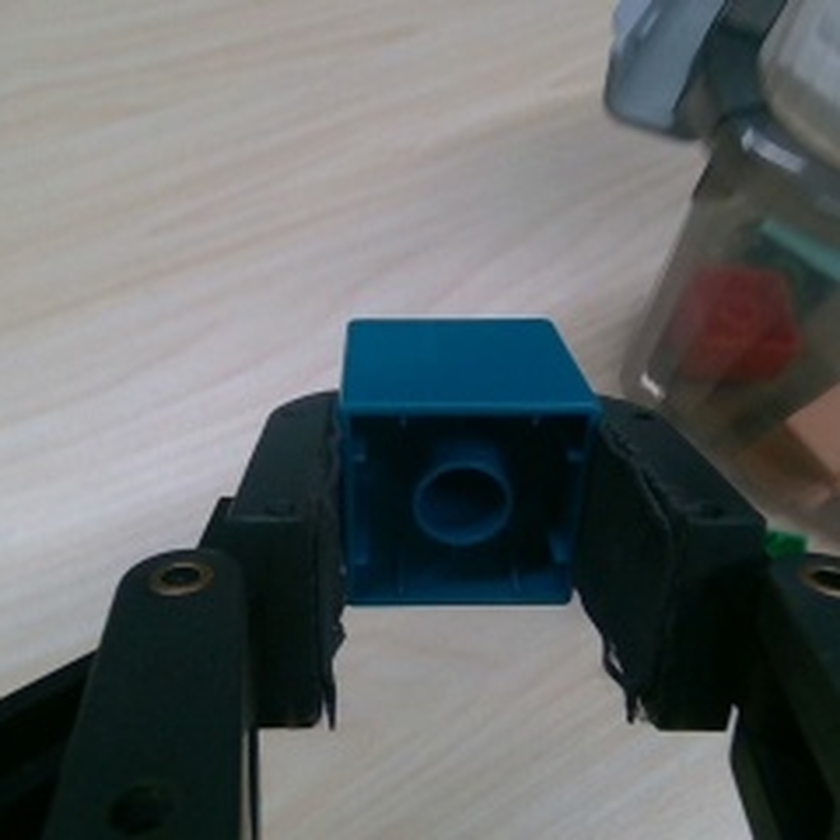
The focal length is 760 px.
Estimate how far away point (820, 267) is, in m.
0.156
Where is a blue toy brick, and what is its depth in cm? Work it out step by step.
Location: (470, 411)
Opposite edges: (344, 462), (582, 462)
Apparent size = 582 - 344 = 238 px
Real size ~ 3.0 cm
Distance from the camera = focal length * real size / apparent size = 760 * 3.0 / 238 = 9.6 cm
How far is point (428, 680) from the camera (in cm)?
21.6
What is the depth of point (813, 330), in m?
0.172
